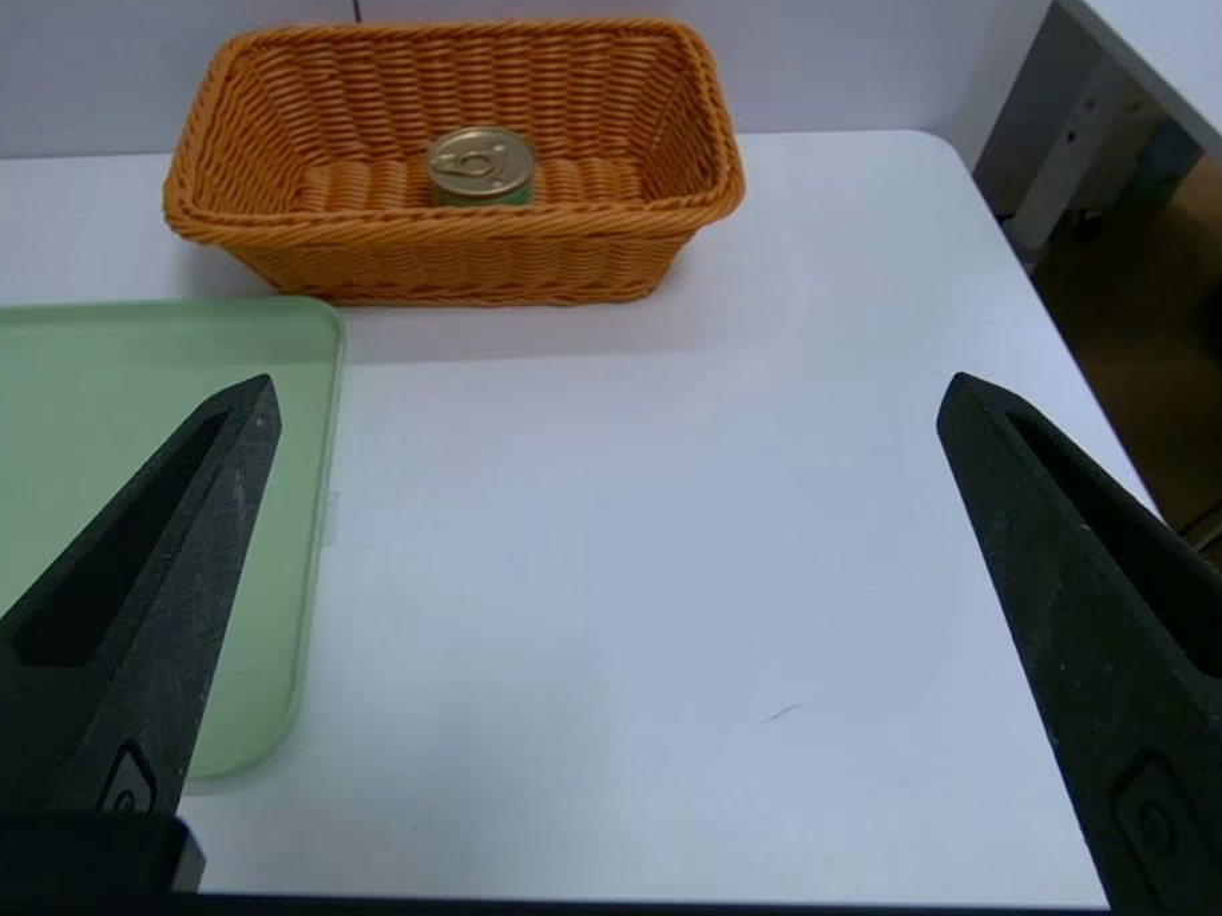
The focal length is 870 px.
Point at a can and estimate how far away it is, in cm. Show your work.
Pixel: (479, 158)
Edges: (427, 165), (535, 165)
Size in the image = 535 − 427 = 108 px
Physical size ≈ 6.3 cm
Depth = focal length × physical size ÷ size in the image = 870 × 6.3 ÷ 108 = 50.8 cm
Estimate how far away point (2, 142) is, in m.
0.589
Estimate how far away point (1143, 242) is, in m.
1.504
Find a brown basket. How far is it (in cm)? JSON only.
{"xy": [325, 104], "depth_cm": 54.7}
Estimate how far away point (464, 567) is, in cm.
39.8
